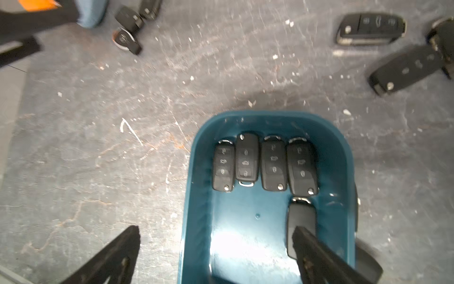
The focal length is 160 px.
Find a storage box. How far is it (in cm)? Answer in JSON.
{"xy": [194, 171], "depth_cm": 19.5}
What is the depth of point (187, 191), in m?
0.19
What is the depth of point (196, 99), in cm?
27.0
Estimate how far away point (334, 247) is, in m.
0.16
